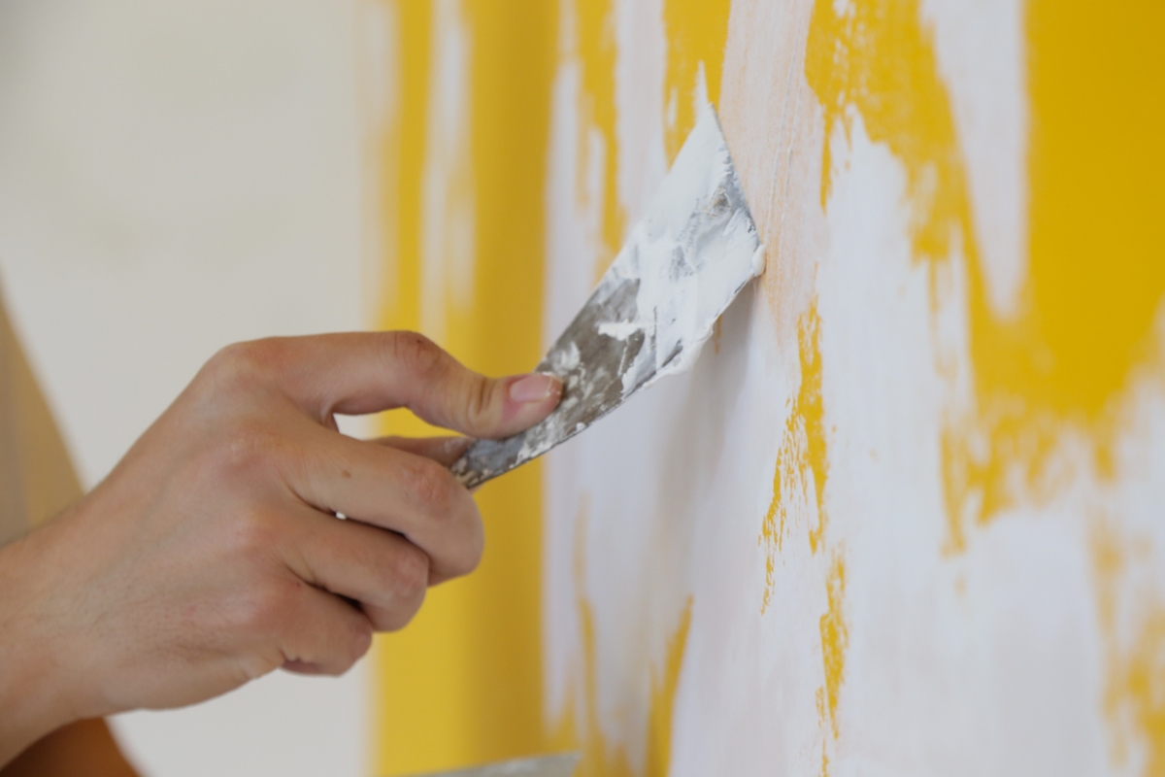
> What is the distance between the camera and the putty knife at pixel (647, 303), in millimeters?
332
